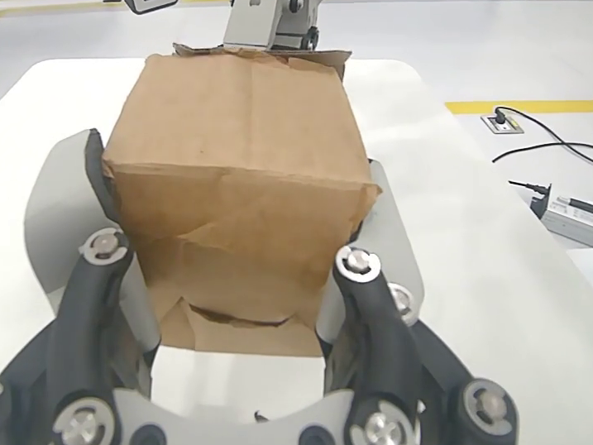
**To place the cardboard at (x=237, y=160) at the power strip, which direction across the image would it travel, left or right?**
Right.

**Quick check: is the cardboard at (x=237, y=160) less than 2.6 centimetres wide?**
No.

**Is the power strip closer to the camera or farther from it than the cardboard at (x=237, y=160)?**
Farther.

